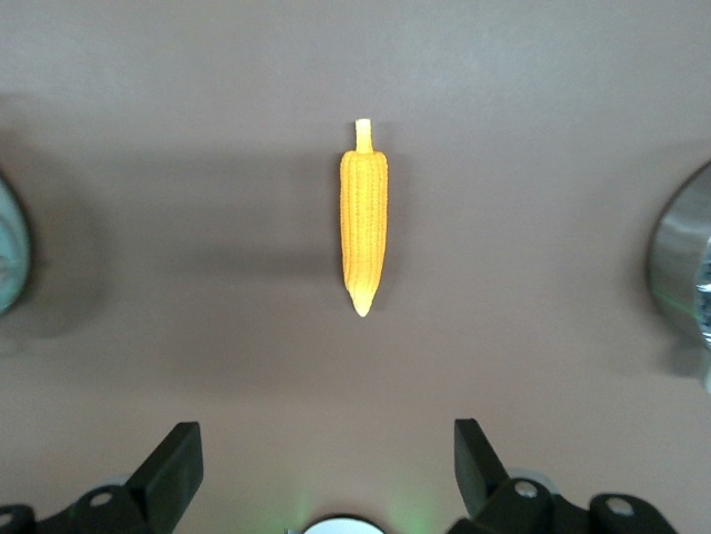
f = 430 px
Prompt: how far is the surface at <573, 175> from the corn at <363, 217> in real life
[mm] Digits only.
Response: 221

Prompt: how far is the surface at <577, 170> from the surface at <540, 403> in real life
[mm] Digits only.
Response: 290

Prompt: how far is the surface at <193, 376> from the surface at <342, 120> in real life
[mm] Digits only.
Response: 374

